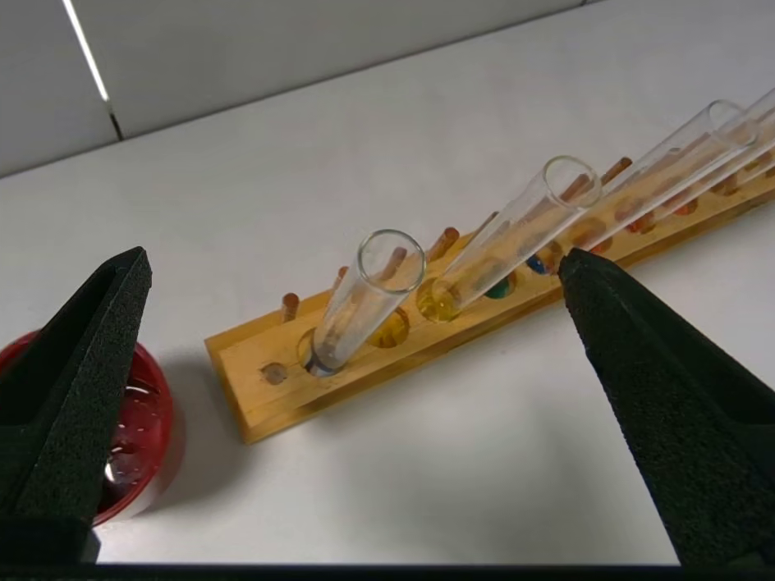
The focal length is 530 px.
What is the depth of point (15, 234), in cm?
33.0
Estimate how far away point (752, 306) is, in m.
0.35
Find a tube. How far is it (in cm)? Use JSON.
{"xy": [563, 192], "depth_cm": 15.3}
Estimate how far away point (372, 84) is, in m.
0.40
